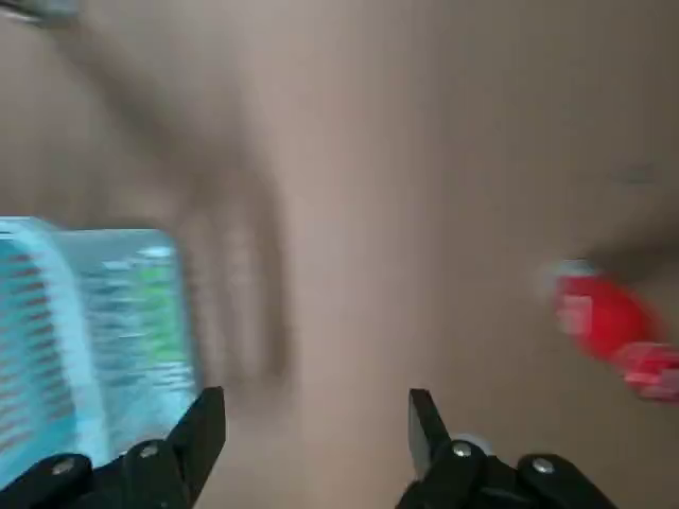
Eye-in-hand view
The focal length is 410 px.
the cola at (610, 323) ahead of fingertips along the gripper's pointing direction - 112 mm
hand lateral shift for the cola at (610, 323) - right by 184 mm
